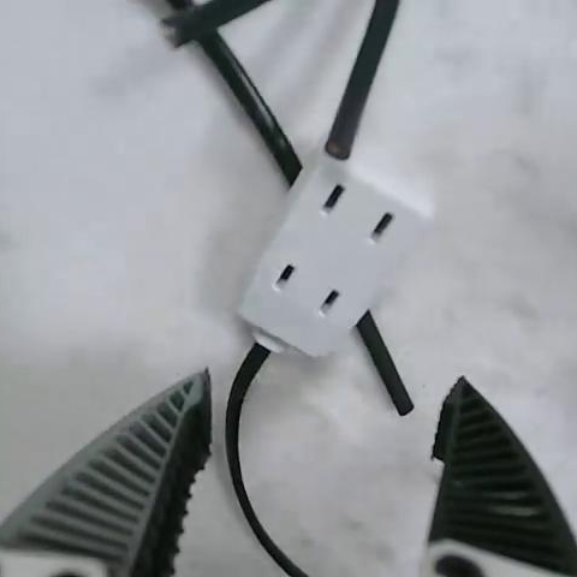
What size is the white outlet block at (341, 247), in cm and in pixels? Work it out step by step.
Real size ≈ 4.7 cm
Edge pixels: (296, 348), (372, 179)
Apparent size = √((372 − 296)² + (348 − 179)²) = 185 px
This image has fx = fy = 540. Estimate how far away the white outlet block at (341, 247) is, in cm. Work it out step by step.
Depth = focal length × real size ÷ apparent size = 540 × 4.7 ÷ 185 = 13.7 cm
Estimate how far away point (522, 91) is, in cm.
12.8
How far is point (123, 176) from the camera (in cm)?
14.2
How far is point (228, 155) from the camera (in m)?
0.138
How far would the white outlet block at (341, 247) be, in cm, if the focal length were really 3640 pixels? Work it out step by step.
Depth = focal length × real size ÷ apparent size = 3640 × 4.7 ÷ 185 = 92.5 cm
